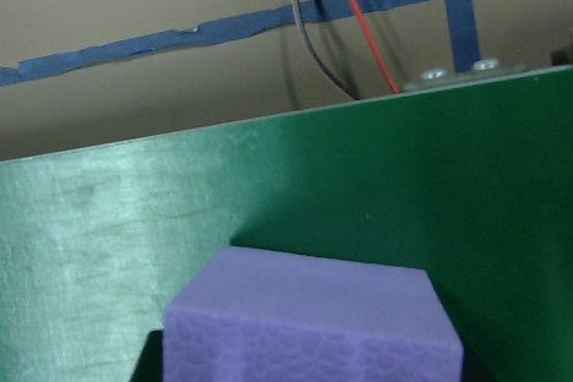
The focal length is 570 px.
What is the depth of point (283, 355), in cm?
11.9
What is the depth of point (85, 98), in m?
0.259
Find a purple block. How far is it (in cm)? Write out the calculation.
Position in the image: (311, 367)
Opposite edges: (163, 344), (462, 344)
Size in pixels = 462 − 163 = 299 px
Real size ≈ 6.3 cm
Distance from the camera = focal length × real size / size in pixels = 570 × 6.3 / 299 = 12.0 cm
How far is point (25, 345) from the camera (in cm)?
18.9
